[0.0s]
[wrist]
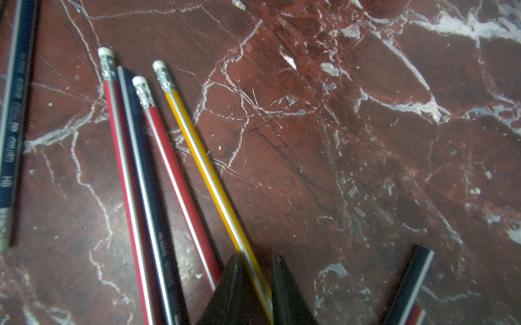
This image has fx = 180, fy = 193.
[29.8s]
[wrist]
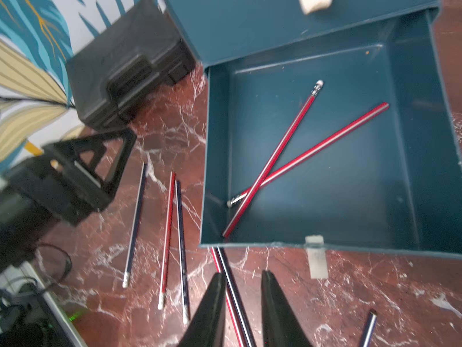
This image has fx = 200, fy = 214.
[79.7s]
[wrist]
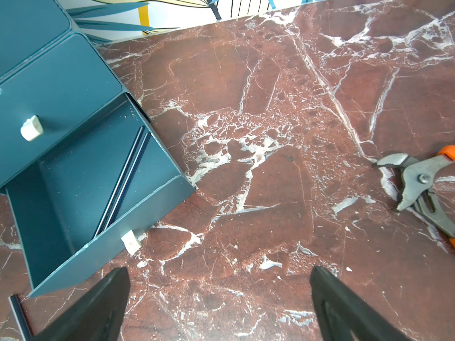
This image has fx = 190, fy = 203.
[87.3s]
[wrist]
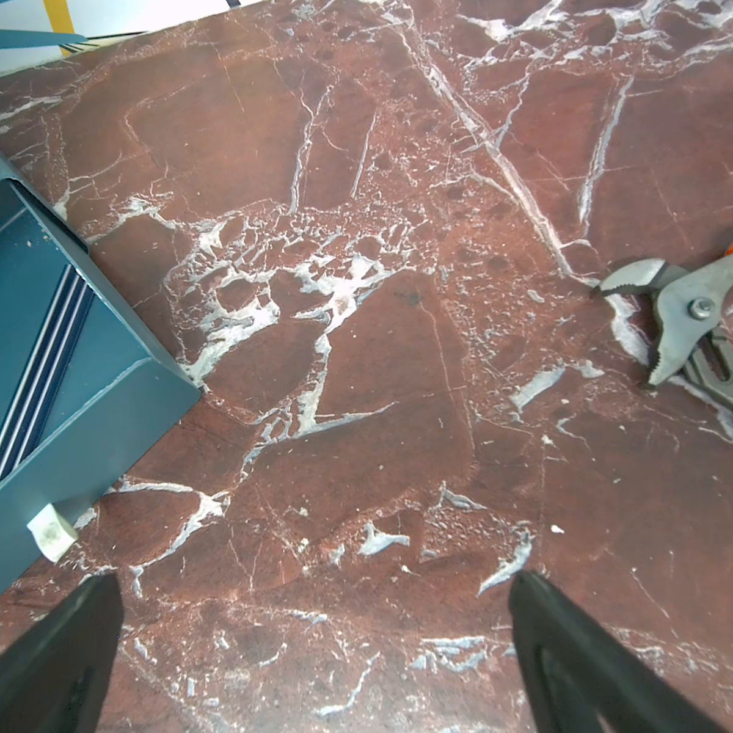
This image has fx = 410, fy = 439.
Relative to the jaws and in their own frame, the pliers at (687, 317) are 189 mm right, 13 mm up and 135 mm forward.
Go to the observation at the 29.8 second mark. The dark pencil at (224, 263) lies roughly 186 mm from the fingertips.
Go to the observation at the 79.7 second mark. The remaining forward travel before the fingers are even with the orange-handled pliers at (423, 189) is 120 mm.
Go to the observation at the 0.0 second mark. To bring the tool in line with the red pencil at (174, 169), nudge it left.
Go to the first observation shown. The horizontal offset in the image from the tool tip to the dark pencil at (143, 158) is 63 mm left.
